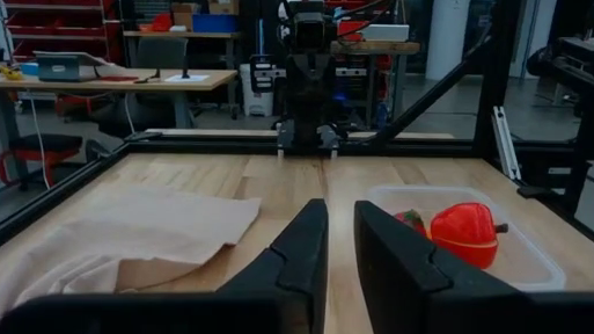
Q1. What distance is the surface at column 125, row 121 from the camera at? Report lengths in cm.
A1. approximately 249.8 centimetres

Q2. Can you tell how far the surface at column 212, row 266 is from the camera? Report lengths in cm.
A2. approximately 41.8 centimetres

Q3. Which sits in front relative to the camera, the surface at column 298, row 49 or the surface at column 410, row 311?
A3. the surface at column 410, row 311

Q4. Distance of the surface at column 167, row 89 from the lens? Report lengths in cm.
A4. approximately 206.9 centimetres

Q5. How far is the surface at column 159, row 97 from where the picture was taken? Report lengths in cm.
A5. approximately 252.4 centimetres

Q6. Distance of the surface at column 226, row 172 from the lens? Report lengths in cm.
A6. approximately 67.9 centimetres

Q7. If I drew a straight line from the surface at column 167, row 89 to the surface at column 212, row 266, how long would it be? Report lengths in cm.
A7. approximately 184.2 centimetres

